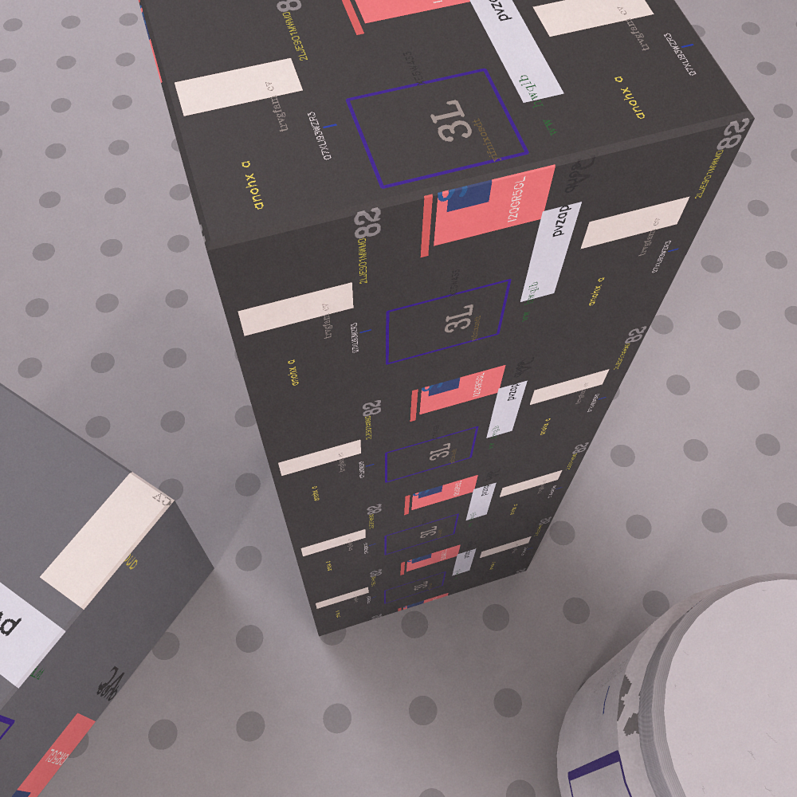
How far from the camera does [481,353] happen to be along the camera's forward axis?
14.9 centimetres

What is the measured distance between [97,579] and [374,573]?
73mm

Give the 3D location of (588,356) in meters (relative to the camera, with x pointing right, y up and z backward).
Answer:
(0.035, 0.008, -0.164)

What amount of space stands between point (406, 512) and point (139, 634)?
0.362ft

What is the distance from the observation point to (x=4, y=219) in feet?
1.198

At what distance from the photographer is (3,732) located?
0.223m

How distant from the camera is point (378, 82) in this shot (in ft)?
0.382

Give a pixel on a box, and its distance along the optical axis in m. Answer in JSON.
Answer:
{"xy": [437, 254], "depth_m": 0.120}

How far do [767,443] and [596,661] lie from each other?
10.6 cm

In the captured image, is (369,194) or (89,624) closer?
(369,194)

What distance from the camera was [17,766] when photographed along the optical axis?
0.241 meters

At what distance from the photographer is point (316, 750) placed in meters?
0.272

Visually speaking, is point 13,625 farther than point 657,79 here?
Yes

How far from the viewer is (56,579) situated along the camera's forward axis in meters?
0.229

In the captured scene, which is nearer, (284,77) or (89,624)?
(284,77)

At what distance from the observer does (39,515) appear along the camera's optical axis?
0.237m

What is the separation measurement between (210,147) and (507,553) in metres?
0.188

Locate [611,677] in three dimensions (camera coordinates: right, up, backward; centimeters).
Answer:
(5.3, -6.9, -21.8)
